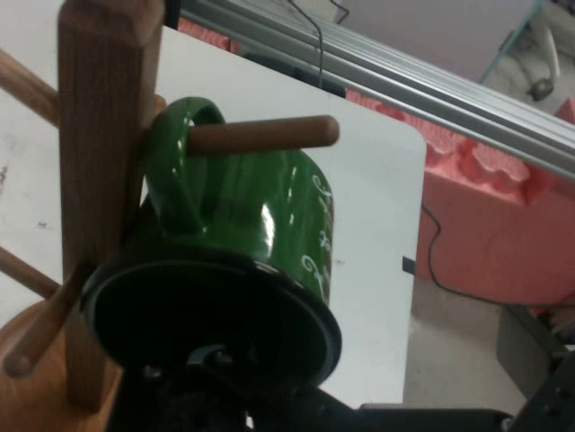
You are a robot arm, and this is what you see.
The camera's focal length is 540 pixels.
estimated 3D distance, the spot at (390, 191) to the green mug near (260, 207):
42.5 centimetres
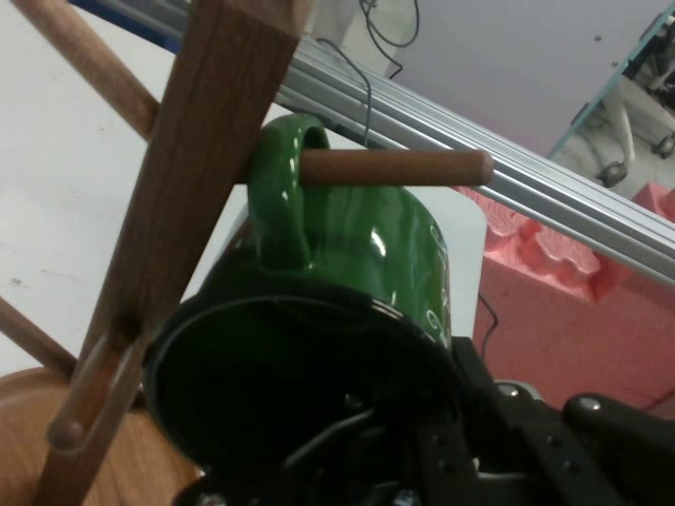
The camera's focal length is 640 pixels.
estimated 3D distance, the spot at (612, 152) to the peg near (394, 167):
214.9 centimetres
